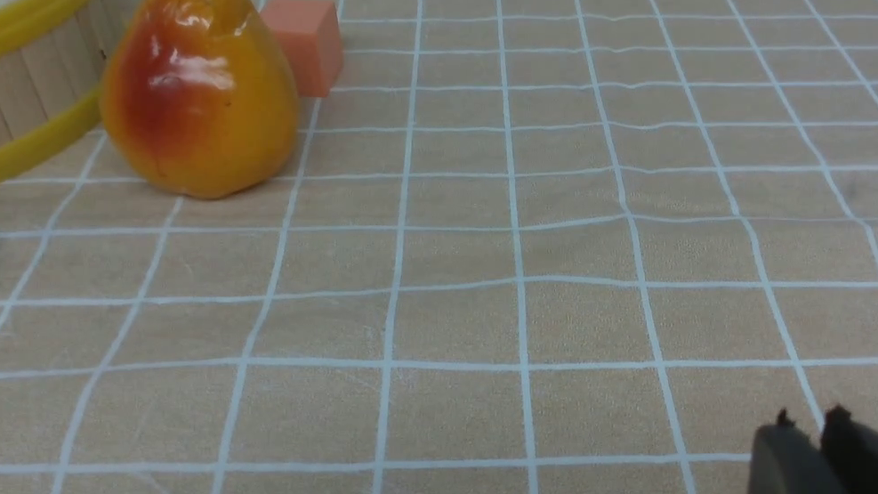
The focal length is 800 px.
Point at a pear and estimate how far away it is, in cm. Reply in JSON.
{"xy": [199, 102], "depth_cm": 31.4}
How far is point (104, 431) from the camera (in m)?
0.262
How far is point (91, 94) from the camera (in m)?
0.393
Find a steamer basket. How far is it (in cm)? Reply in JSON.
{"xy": [5, 68], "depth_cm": 34.8}
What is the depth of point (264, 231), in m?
0.338
